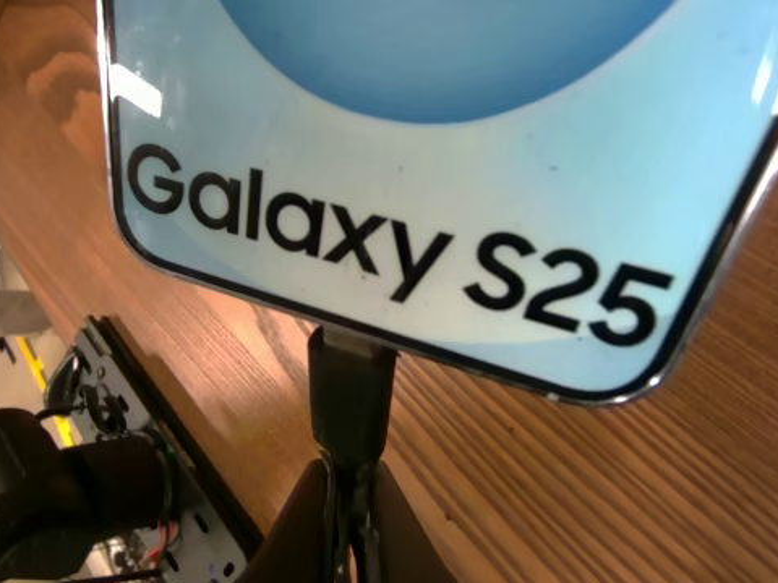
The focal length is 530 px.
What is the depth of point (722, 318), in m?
0.23
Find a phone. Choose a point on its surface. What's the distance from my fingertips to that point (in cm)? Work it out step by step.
Where the fingertips would meet: pixel (347, 482), depth: about 9.5 cm
Phone: pixel (459, 175), depth: about 5.3 cm
Forward = object depth - fingertip depth = 5.3 - 9.5 = -4.2 cm
Right of the fingertips: about 1.1 cm
Down from the fingertips: about -4.6 cm
Straight-line distance = sqrt(forward^2 + right^2 + down^2) = sqrt((-4.2)^2 + 1.1^2 + (-4.6)^2) = 6.3 cm
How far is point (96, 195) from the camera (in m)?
0.47
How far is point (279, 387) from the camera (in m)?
0.35
